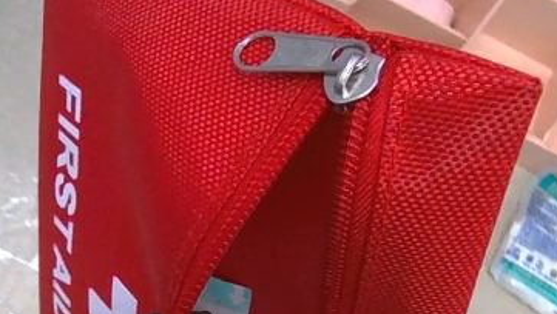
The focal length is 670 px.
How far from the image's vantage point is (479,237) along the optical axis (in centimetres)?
12.0

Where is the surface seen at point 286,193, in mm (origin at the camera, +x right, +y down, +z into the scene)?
(1, 7, 127)

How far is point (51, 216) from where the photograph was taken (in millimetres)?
172

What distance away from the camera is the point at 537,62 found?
0.46 metres

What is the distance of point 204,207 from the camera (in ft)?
0.39

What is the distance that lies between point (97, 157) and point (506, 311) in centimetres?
38.2

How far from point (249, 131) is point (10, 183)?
12.17 inches

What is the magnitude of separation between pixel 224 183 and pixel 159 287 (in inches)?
1.14

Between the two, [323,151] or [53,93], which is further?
[53,93]

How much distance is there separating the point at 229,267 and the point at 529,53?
1.219 ft

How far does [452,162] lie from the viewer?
114mm

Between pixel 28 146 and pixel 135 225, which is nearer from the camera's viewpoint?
pixel 135 225

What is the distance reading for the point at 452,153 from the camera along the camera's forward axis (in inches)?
4.46

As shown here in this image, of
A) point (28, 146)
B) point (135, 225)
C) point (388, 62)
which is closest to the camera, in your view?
point (388, 62)

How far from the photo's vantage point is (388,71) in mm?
111

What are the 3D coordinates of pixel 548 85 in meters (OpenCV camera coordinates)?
(0.178, -0.046, 0.465)

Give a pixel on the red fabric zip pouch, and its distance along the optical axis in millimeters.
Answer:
(170, 148), 123 millimeters

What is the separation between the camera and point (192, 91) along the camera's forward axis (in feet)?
0.40
